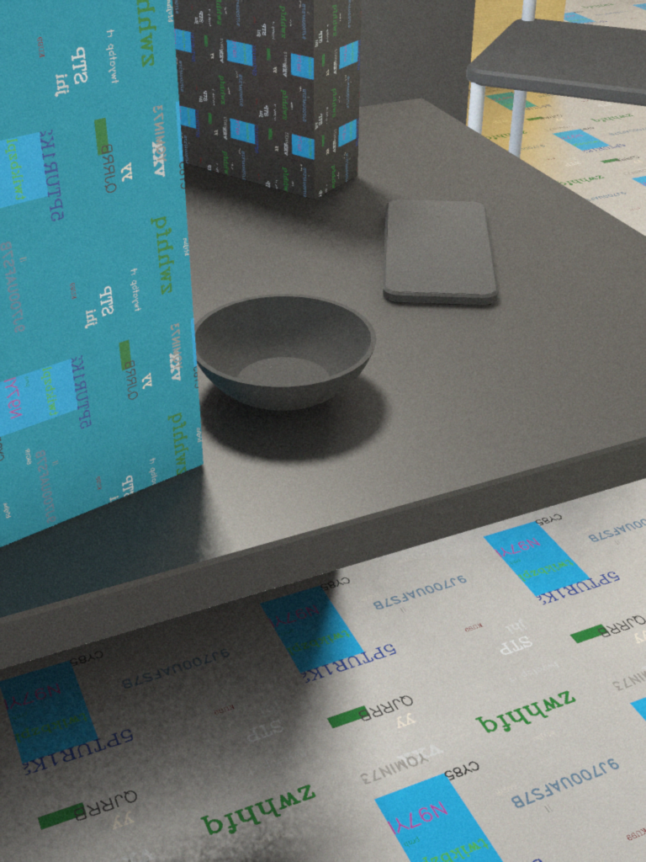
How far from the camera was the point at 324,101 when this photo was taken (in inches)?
33.70

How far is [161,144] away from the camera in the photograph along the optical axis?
1.617 ft

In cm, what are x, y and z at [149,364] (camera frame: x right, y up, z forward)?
(-8.3, 3.2, 54.4)

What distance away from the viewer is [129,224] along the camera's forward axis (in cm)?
50.1

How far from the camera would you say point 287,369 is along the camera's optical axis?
0.670 meters

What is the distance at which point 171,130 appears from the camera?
0.493m

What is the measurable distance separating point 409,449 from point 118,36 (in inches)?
10.25

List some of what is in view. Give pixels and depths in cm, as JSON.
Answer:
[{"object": "bowl", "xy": [283, 349], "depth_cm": 68.3}]

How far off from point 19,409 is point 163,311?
0.264 ft

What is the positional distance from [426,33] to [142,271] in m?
2.502

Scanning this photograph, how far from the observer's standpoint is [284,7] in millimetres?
822

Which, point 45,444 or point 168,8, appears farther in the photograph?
point 45,444

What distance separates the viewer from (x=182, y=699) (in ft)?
4.791

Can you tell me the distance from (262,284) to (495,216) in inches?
8.14

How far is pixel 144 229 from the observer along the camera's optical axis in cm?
50.7

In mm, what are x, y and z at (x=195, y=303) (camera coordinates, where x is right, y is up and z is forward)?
(-84, 84, 746)

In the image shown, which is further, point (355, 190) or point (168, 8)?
point (355, 190)
